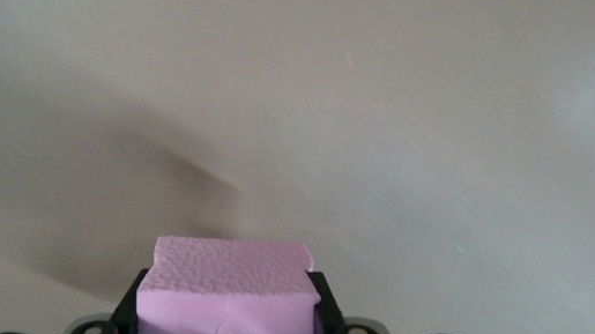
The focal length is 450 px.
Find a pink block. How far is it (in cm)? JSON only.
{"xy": [224, 305], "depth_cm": 12.6}
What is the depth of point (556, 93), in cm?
25.7
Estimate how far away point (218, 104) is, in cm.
21.9
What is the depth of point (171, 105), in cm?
21.4
